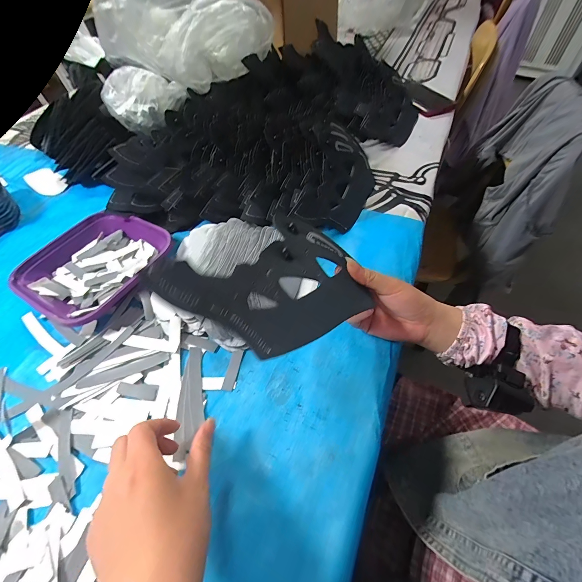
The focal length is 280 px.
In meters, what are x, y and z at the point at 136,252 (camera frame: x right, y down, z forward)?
(-0.233, -0.058, 0.424)

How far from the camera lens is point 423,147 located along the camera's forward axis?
51.0 centimetres

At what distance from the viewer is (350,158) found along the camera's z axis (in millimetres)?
461

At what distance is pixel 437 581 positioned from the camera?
0.277 m

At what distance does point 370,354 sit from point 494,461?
0.206 meters

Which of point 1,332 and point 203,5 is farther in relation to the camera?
point 203,5

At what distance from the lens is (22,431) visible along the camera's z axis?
0.299m

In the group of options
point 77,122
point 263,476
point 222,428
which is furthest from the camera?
point 77,122

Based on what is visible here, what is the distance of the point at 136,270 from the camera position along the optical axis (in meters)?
0.395

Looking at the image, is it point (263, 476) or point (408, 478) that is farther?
point (408, 478)

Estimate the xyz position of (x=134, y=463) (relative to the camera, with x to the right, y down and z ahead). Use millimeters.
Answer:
(-115, 127, 208)

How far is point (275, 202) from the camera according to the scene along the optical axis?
1.313 feet

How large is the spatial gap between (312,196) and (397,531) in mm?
451

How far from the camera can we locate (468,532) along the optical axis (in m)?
0.265

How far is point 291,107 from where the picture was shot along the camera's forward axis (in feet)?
1.663

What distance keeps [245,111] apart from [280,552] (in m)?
0.559

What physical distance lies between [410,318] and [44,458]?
0.402 meters

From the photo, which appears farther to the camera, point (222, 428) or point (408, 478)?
point (408, 478)

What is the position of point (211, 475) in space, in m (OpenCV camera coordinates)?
(-0.073, 0.169, 0.258)

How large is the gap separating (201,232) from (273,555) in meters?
0.361

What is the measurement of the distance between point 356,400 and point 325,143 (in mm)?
369

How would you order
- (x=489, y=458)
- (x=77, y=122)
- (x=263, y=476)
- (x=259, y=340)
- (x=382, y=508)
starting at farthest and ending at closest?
1. (x=77, y=122)
2. (x=382, y=508)
3. (x=489, y=458)
4. (x=263, y=476)
5. (x=259, y=340)

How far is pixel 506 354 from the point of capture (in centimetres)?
29.1
